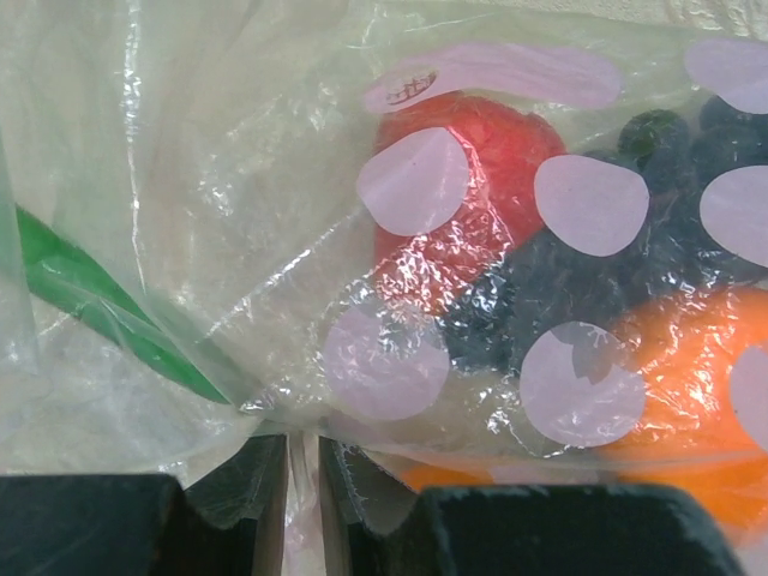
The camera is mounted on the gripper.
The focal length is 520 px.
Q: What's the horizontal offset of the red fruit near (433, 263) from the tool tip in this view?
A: I'd say 0.033 m right.
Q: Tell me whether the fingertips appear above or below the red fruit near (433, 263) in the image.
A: In the image, the fingertips are below the red fruit near (433, 263).
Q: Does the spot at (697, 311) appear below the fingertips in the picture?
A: No.
